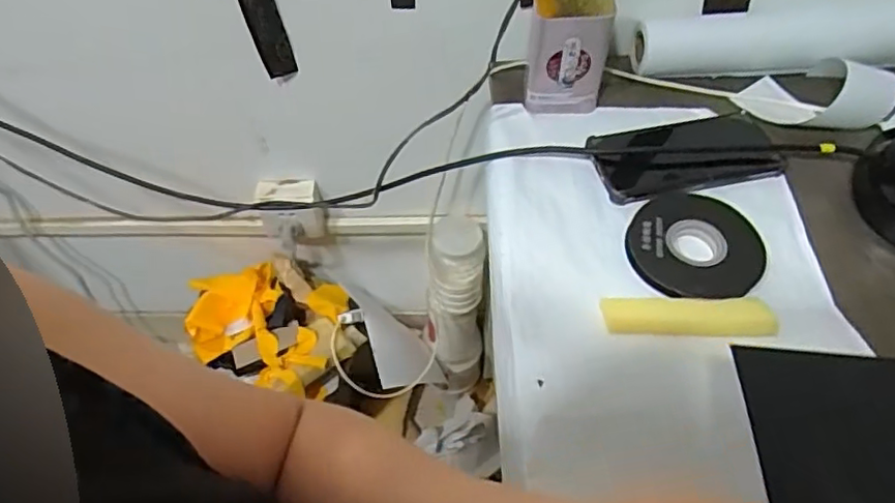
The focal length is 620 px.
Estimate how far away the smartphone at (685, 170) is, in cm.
58.4
